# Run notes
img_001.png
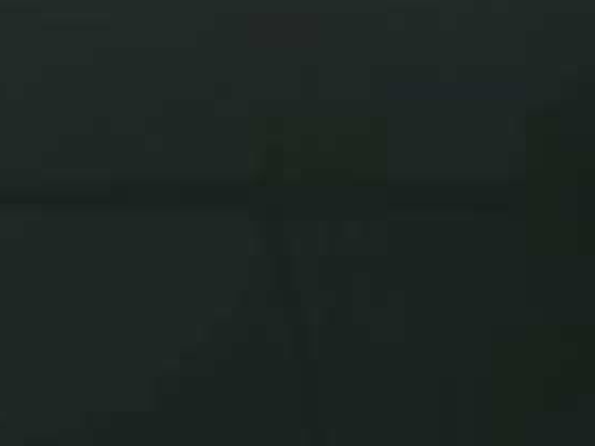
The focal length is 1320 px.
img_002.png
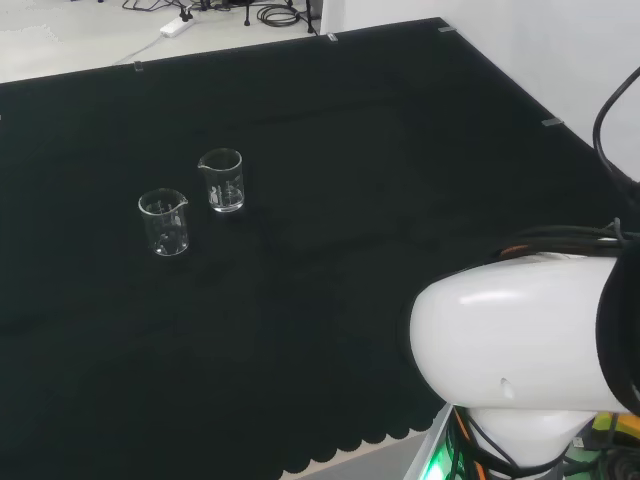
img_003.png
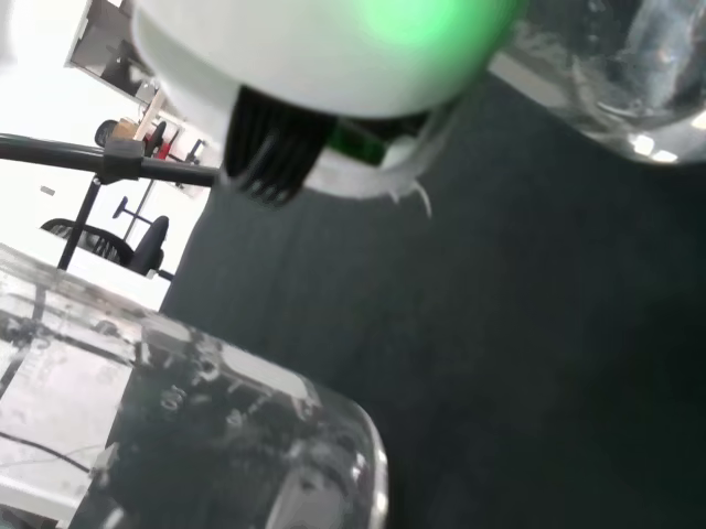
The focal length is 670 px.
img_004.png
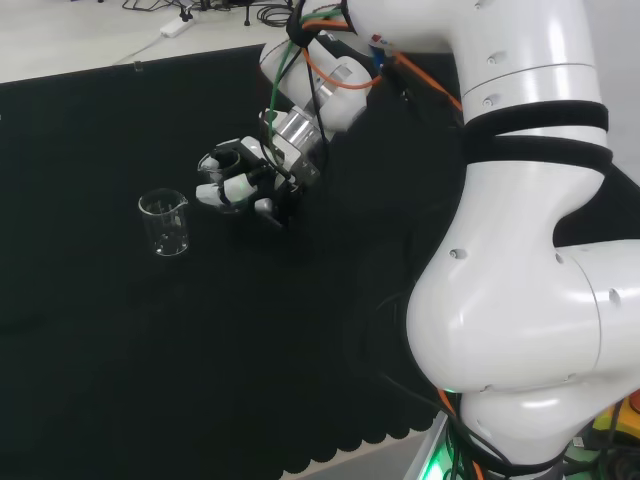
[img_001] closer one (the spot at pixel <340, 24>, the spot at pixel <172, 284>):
the spot at pixel <172, 284>
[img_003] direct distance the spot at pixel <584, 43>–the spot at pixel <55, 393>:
10.0 centimetres
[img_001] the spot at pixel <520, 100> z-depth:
98.5 centimetres
